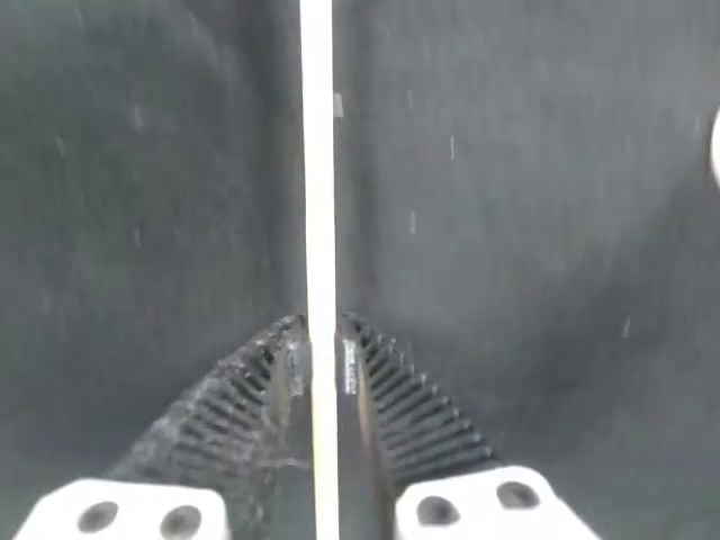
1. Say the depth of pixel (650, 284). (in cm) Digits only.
16.7
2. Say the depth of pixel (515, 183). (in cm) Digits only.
15.3
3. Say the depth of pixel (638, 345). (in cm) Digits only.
17.4
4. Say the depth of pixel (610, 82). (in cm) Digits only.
14.7
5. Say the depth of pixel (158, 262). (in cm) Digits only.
14.9
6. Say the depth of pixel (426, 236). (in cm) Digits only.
15.5
